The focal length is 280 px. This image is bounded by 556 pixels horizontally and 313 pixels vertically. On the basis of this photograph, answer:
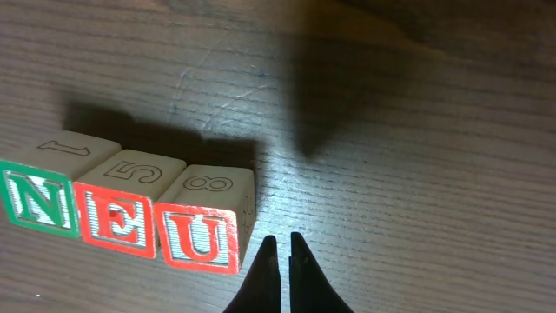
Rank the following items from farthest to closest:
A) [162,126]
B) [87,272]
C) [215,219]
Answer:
[87,272]
[162,126]
[215,219]

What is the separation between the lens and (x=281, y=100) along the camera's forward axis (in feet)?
0.353

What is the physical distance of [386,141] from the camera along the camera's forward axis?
10.9 centimetres

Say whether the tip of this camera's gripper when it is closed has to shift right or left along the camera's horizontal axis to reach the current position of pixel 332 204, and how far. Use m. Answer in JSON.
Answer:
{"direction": "right", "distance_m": 0.025}

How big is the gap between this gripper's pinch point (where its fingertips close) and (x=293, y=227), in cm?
3.7

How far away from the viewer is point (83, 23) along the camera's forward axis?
0.346 feet

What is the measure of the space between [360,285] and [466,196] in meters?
0.065

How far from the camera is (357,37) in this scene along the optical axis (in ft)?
0.314

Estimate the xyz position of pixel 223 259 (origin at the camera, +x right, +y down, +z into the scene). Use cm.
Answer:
(-1.9, 3.8, 10.3)

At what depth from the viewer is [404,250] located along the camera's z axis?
12.8 centimetres

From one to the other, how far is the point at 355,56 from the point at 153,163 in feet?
0.292

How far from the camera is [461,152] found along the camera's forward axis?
10.7cm

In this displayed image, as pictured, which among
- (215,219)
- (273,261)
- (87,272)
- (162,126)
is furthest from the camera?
(87,272)

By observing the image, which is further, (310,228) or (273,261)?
(310,228)

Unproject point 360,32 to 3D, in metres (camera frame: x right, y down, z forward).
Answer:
(0.029, -0.041, 0.095)

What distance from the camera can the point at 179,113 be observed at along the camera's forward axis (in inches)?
4.54

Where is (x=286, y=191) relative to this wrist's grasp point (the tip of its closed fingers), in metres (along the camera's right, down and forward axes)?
(0.005, -0.019, 0.029)

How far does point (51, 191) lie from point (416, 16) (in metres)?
0.140

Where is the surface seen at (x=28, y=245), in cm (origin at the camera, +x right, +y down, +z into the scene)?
(-14.2, 5.2, 16.1)

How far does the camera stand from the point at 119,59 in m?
0.109

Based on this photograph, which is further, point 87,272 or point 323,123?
point 87,272

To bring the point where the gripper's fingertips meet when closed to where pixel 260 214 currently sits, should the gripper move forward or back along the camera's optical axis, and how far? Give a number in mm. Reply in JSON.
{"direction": "forward", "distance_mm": 35}

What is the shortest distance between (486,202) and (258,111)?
3.90 inches

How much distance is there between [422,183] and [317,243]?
0.054 meters

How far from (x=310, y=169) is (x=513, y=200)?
82 millimetres

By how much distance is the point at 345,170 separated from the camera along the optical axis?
0.380ft
